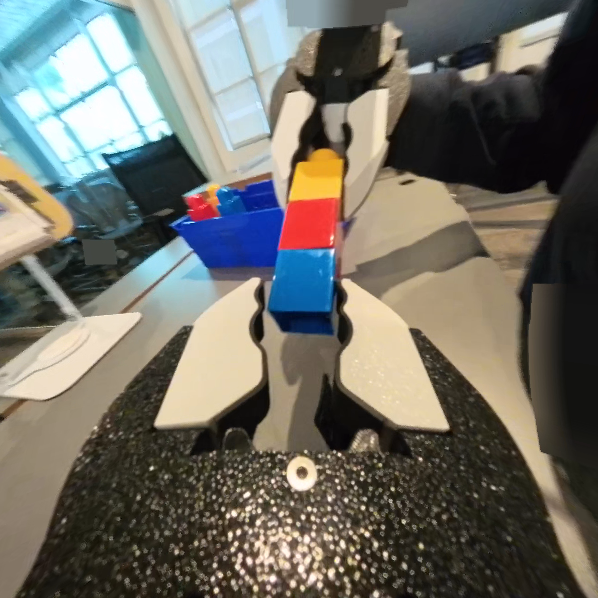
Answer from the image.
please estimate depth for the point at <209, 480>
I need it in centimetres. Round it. 5
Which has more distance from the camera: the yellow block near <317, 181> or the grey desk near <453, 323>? grey desk
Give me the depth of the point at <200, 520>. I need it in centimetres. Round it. 4
